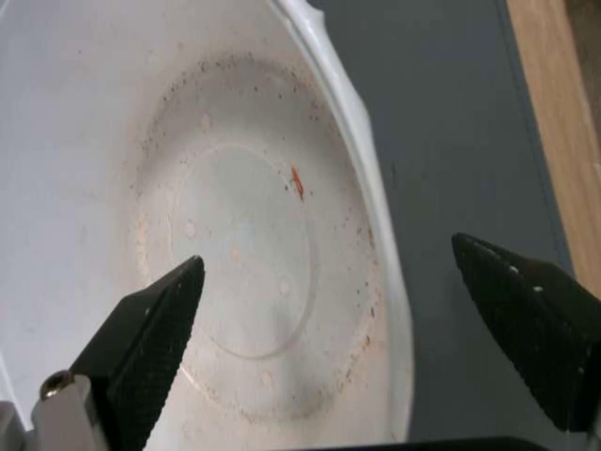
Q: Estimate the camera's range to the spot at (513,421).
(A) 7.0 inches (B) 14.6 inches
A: (A) 7.0 inches
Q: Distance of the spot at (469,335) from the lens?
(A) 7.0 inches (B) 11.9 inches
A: (A) 7.0 inches
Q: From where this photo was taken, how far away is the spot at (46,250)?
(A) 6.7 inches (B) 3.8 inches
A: (A) 6.7 inches
